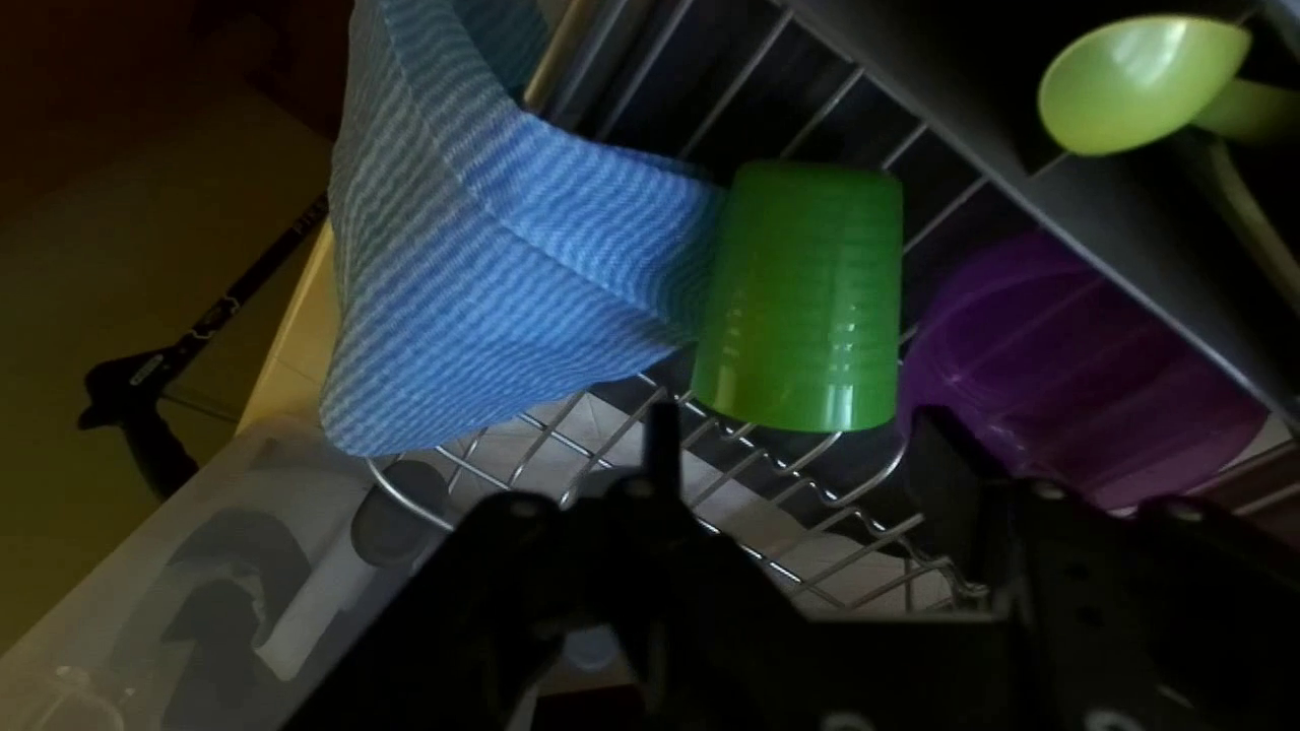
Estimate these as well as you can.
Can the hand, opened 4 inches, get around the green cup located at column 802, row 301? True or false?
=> True.
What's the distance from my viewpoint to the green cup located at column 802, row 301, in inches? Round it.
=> 9
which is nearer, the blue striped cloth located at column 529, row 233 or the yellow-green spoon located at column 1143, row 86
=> yellow-green spoon
